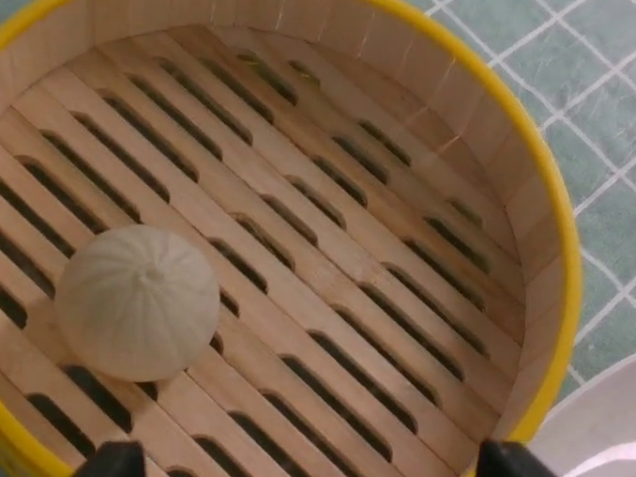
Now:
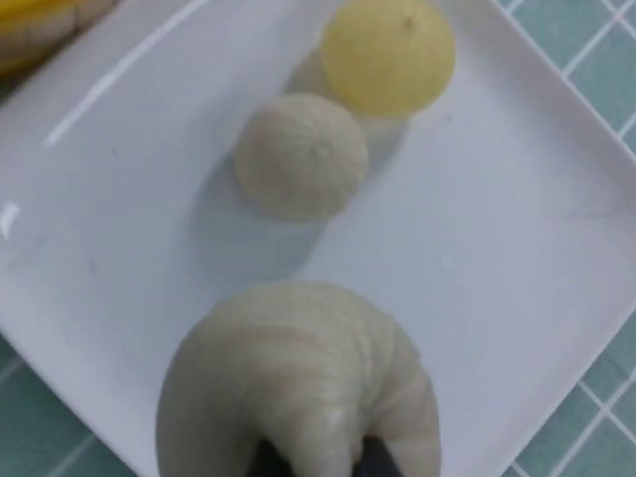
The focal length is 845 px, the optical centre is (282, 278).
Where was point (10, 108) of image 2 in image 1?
out of view
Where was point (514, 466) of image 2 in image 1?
out of view
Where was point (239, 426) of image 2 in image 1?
moved
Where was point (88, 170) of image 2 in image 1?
out of view
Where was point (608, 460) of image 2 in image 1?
out of view
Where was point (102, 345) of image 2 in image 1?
out of view
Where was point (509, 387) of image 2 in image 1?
out of view
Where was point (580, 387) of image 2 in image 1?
out of view
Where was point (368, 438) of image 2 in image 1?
on the gripper
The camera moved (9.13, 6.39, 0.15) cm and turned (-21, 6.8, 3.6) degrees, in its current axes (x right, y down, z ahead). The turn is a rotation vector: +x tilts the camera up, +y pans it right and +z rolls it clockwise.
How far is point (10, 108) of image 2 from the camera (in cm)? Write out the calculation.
Same point in image 1: out of view, so can't triangulate
Estimated depth ≈ 29.1 cm
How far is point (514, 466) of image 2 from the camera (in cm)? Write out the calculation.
Same point in image 1: out of view, so can't triangulate
Estimated depth ≈ 34.8 cm
